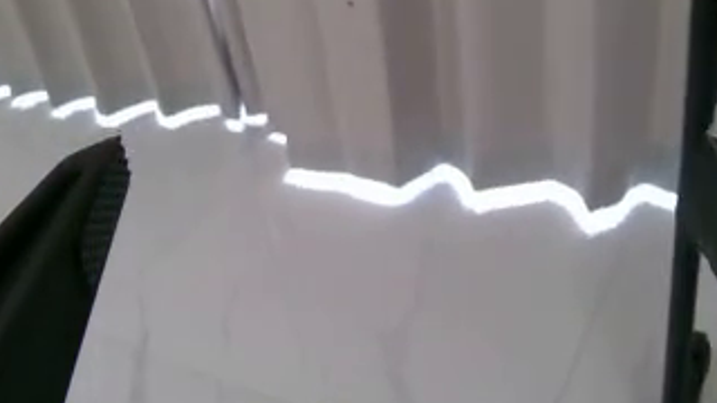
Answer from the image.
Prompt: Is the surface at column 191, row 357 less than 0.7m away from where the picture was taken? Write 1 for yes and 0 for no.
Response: 0

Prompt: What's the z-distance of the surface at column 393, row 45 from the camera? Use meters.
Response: 1.31

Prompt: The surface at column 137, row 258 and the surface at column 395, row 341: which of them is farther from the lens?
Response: surface at column 137, row 258

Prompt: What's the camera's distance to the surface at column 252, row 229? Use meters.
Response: 1.38

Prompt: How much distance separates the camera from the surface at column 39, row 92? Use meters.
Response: 1.98

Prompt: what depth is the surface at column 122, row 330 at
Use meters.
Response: 1.25

